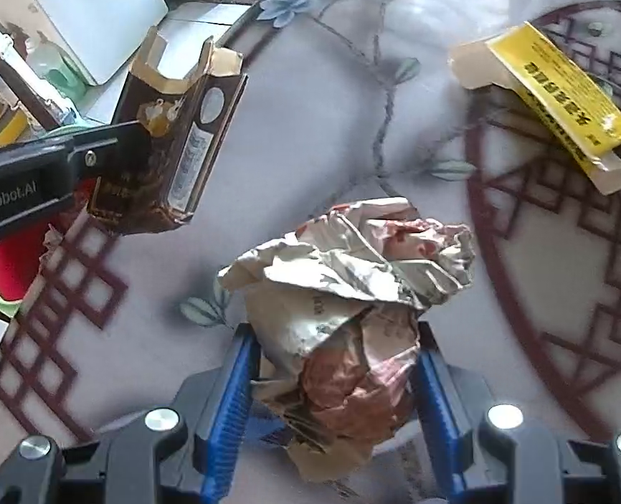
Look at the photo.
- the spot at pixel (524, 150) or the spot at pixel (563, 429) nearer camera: The spot at pixel (563, 429)
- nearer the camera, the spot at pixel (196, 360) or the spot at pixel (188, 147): The spot at pixel (188, 147)
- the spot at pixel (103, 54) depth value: 59.8 inches
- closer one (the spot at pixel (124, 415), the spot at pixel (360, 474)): The spot at pixel (360, 474)
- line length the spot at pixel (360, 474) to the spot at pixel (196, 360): 4.5 inches
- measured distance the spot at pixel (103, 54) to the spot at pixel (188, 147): 68.5 inches
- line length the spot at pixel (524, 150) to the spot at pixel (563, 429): 6.8 inches
